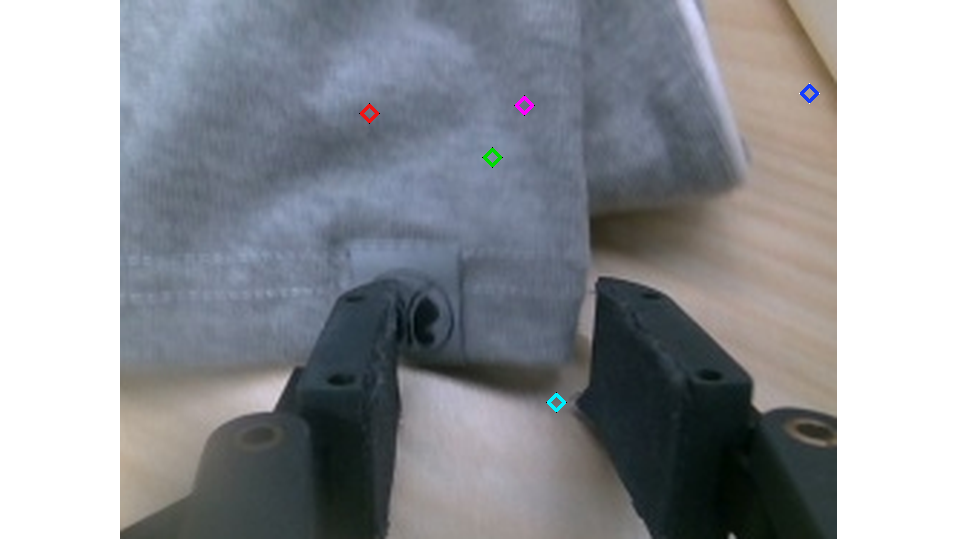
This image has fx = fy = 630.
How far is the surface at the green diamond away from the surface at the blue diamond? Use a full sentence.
The actual distance between the surface at the green diamond and the surface at the blue diamond is close to 0.093 m.

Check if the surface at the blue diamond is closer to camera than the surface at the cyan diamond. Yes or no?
no

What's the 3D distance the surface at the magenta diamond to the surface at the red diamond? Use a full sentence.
Between the surface at the magenta diamond and the surface at the red diamond, the distance is 0.023 m.

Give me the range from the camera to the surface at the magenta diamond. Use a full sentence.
The surface at the magenta diamond lies at roughly 0.094 m from the camera.

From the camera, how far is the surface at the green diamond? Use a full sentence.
The surface at the green diamond is at a depth of 0.095 m.

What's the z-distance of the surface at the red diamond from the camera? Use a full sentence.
The camera depth at the surface at the red diamond is 0.094 m.

